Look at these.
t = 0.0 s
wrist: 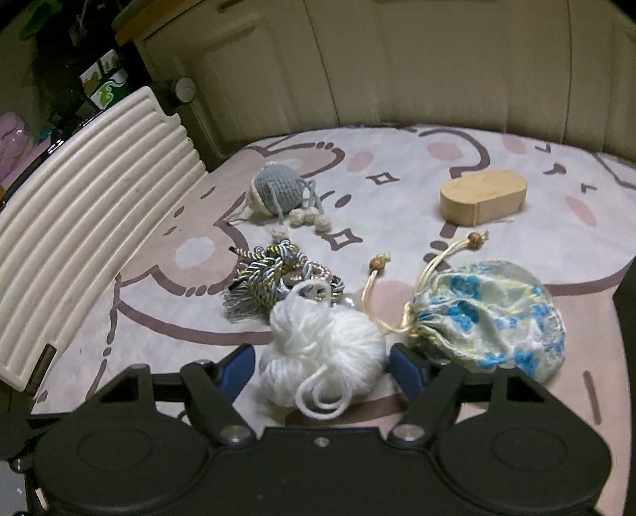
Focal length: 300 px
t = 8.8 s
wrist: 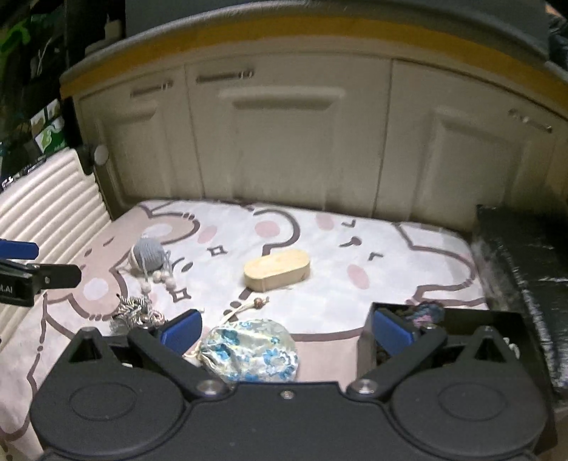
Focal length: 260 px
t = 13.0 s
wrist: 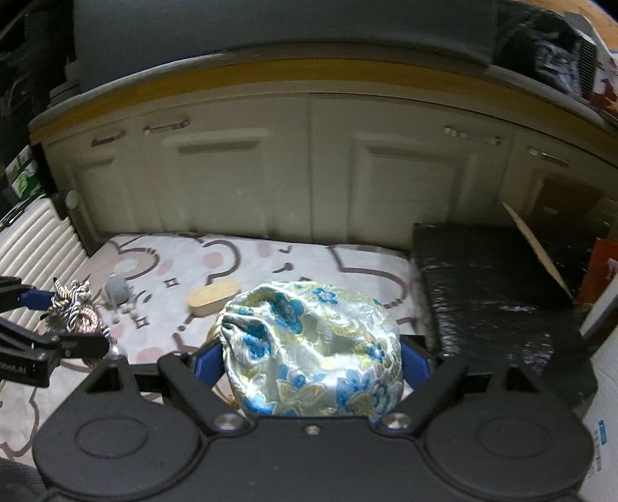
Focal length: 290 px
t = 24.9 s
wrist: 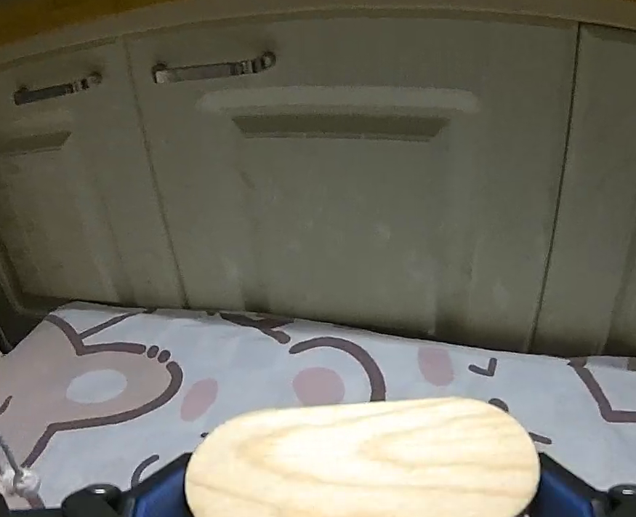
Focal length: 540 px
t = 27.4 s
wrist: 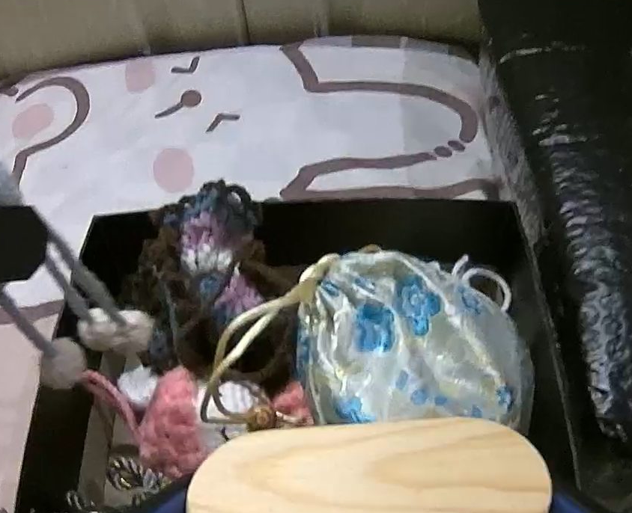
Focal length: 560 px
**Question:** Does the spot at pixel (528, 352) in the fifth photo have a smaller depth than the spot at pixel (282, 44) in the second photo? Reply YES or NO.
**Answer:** YES.

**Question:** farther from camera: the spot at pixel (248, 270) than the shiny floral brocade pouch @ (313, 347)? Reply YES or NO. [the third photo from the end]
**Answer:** YES.

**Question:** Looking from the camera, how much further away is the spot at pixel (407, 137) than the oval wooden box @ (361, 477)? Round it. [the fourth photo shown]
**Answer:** 0.28 meters.

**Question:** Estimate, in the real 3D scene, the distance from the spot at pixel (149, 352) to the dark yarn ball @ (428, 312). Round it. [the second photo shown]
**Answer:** 0.22 meters.

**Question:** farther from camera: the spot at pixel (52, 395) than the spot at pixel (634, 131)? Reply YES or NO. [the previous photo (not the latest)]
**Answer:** YES.

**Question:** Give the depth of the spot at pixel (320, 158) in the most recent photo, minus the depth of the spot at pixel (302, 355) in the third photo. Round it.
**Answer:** 0.25 meters.

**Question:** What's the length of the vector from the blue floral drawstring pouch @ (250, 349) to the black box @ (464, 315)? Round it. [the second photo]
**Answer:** 0.22 meters.

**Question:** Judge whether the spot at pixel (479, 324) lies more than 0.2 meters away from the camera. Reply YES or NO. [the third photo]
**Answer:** YES.

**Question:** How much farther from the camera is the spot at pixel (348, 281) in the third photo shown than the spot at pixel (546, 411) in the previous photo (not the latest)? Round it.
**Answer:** 0.10 meters.

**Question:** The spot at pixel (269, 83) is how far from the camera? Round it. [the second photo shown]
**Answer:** 0.36 meters.

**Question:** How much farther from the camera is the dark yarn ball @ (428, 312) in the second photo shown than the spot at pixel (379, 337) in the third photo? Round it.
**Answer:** 0.09 meters.

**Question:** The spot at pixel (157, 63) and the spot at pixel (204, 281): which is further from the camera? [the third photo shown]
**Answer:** The spot at pixel (204, 281).

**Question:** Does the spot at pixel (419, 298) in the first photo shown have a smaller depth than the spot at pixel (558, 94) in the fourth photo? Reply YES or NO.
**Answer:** YES.

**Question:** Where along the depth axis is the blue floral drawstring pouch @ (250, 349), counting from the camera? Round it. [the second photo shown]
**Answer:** 0.23 meters.

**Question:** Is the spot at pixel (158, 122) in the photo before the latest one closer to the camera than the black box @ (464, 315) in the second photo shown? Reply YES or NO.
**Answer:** NO.

